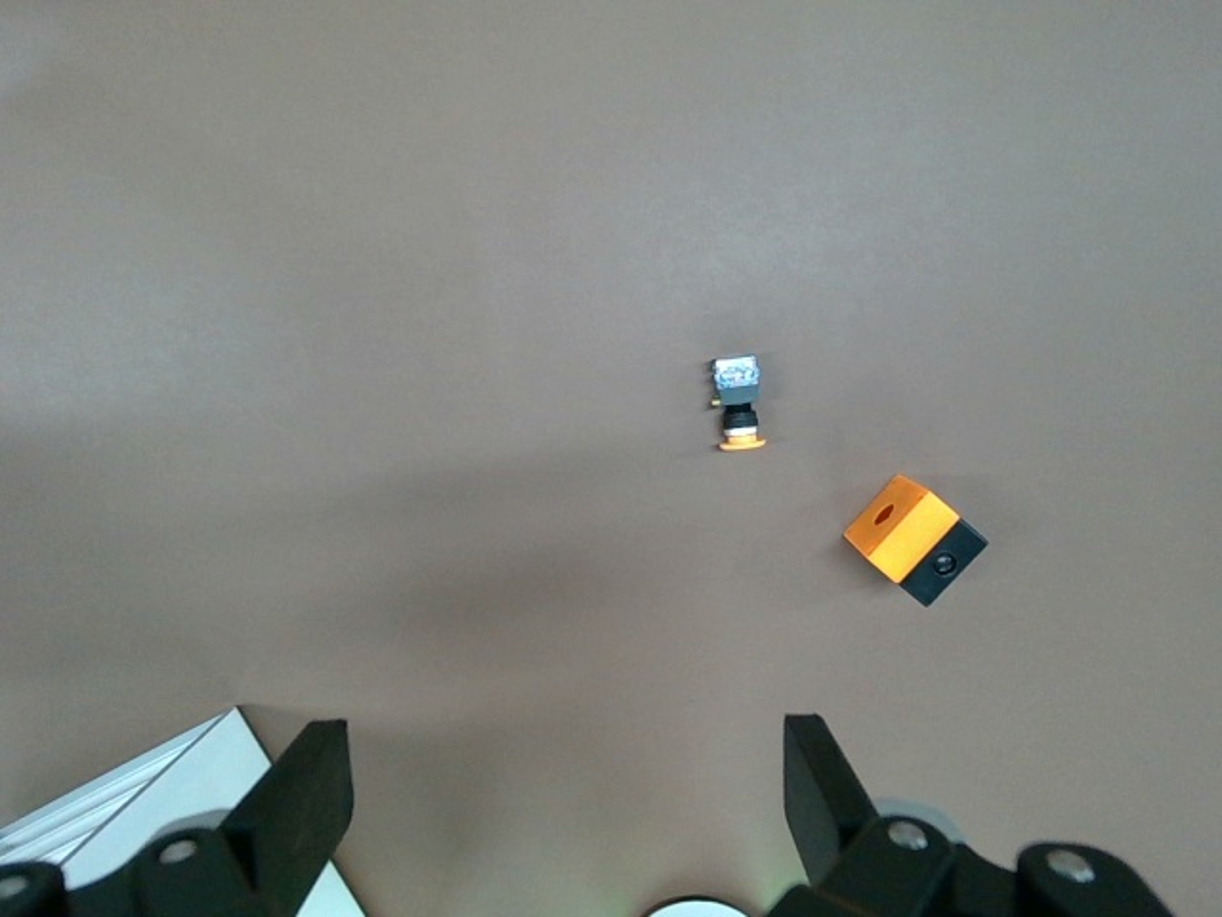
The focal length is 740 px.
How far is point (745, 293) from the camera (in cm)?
61.9
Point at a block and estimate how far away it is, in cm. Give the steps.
Location: (905, 533)
Edges: (873, 499), (956, 576)
Size in the image = √((956 - 873)² + (576 - 499)²) = 113 px
True size ≈ 9.2 cm
Distance from the camera = focal length × true size / size in the image = 740 × 9.2 / 113 = 60.2 cm
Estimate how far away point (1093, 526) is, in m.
0.641
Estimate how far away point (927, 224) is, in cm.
60.2
